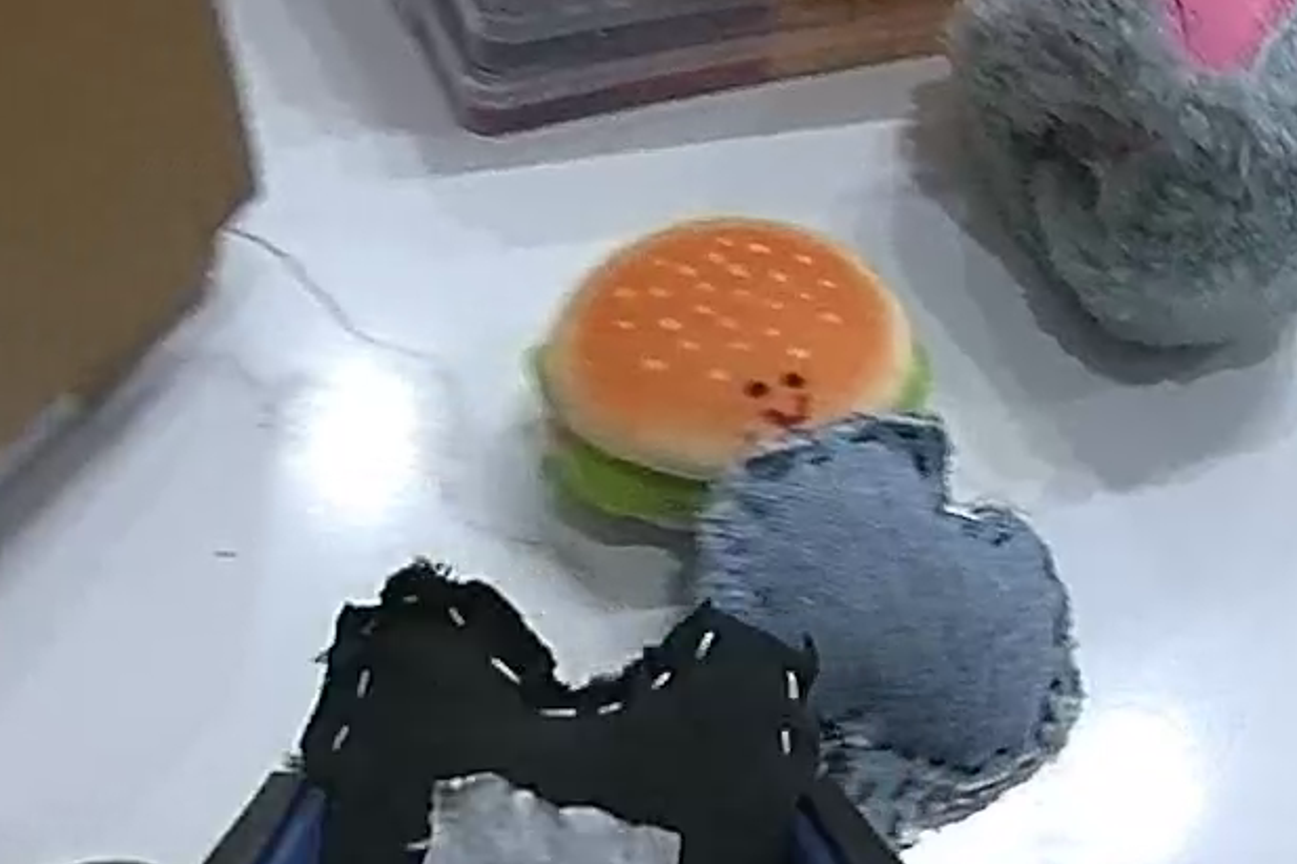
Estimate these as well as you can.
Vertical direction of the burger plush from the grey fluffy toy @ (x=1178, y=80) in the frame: down
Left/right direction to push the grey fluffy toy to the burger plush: left.
